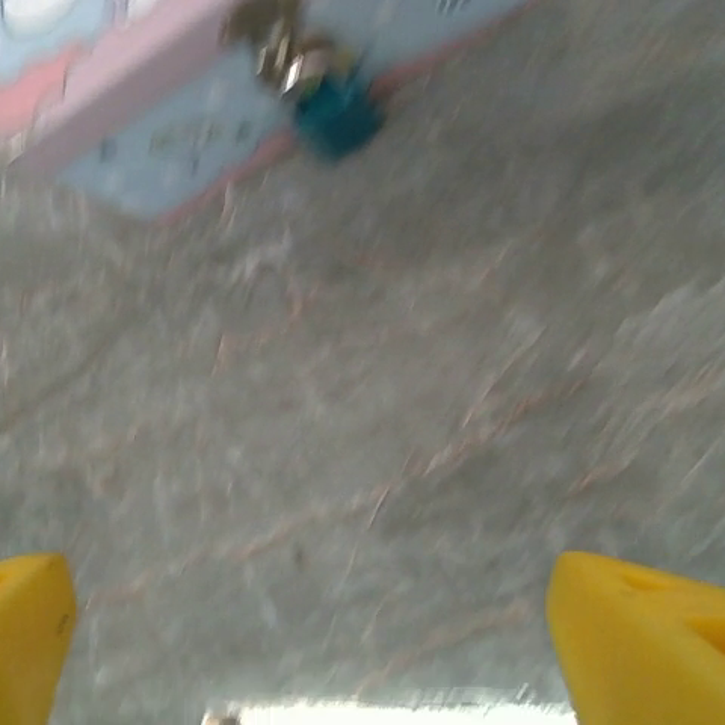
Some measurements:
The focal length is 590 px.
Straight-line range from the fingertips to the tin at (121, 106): 12.9 centimeters.
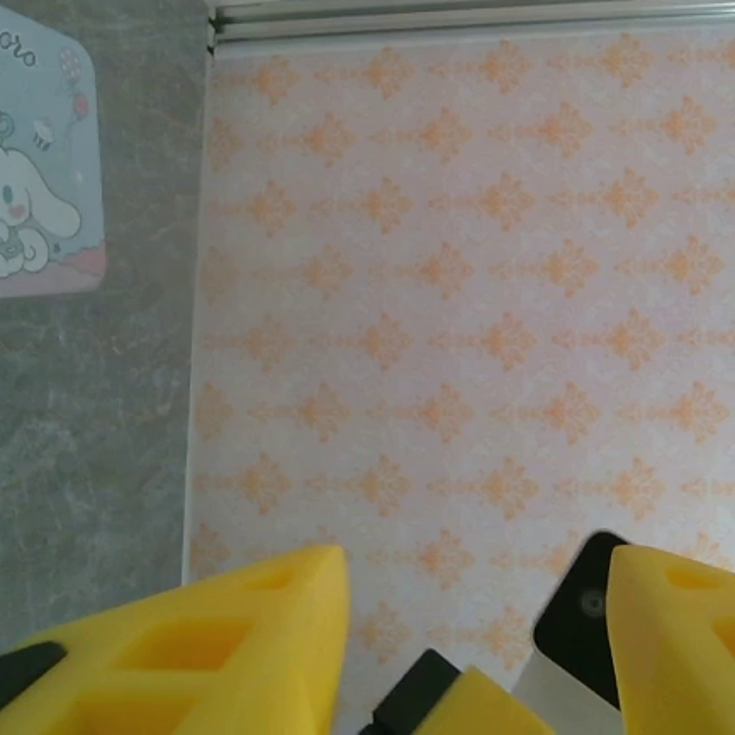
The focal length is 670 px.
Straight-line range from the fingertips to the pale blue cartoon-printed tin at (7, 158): 31.1 centimeters.
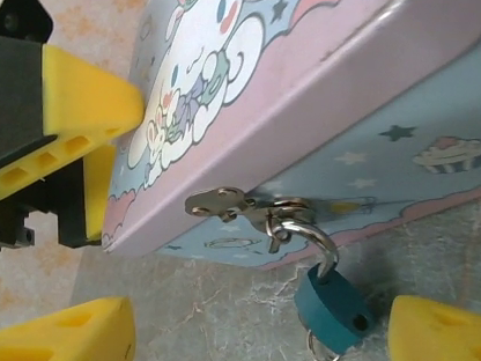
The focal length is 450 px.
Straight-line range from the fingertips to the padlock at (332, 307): 4.7 centimeters.
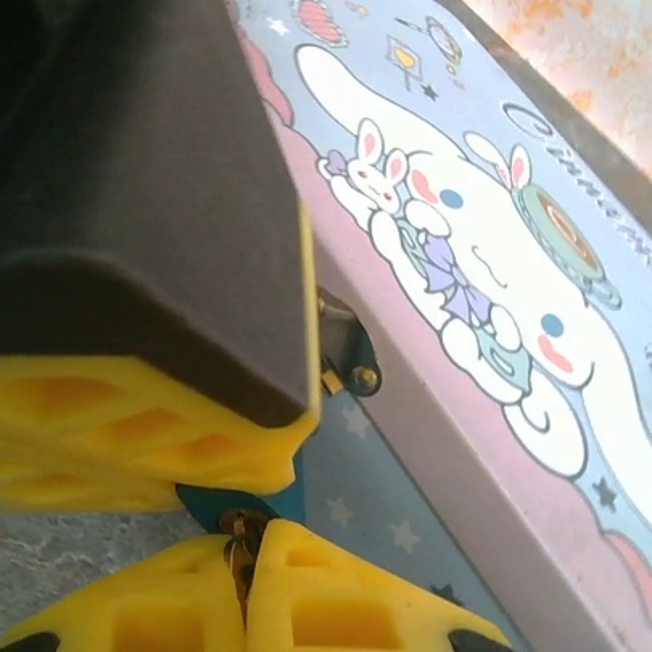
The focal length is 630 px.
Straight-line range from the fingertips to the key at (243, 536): 0.9 centimeters.
